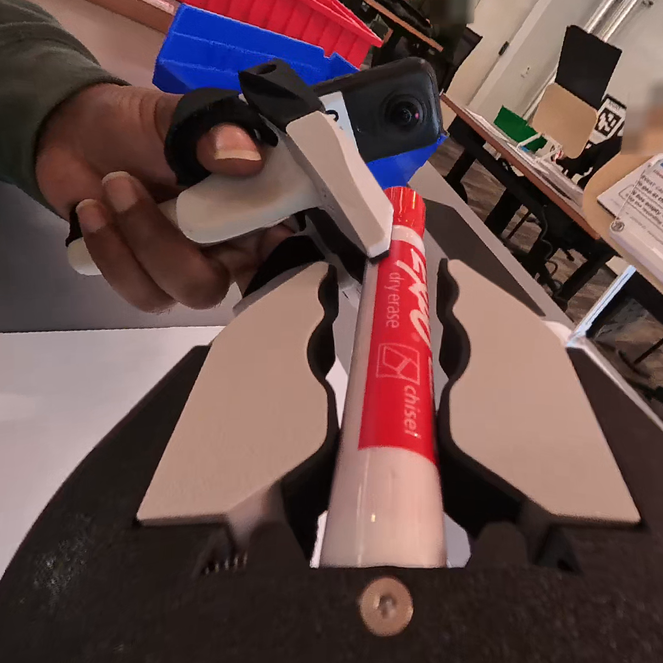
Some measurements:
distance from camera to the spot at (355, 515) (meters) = 0.064
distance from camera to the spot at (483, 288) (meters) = 0.107
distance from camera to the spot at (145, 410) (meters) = 0.085
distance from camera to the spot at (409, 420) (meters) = 0.074
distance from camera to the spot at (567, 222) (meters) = 1.707
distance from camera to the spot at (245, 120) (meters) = 0.145
